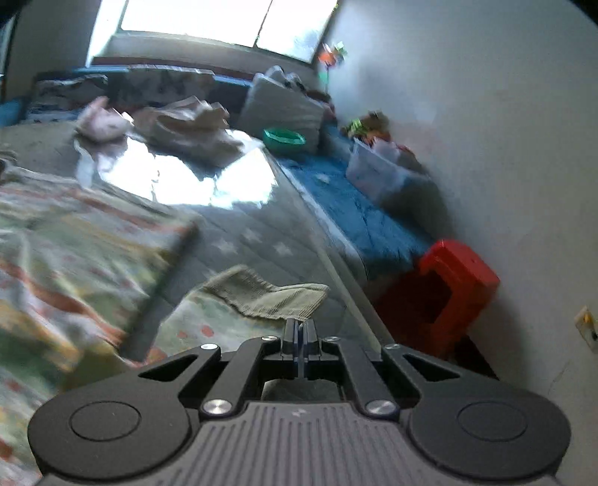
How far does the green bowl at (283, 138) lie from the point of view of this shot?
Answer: Approximately 166.0 cm.
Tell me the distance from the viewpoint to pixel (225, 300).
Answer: Approximately 17.8 cm.
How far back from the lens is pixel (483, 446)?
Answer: Approximately 3.8 cm.
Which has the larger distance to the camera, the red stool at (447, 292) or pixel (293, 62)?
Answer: Pixel (293, 62).
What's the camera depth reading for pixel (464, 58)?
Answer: Approximately 106.9 cm.
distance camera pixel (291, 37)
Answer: Approximately 217.9 cm.
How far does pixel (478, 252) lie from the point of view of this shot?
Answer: Approximately 116.7 cm.
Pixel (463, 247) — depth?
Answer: Approximately 109.6 cm.
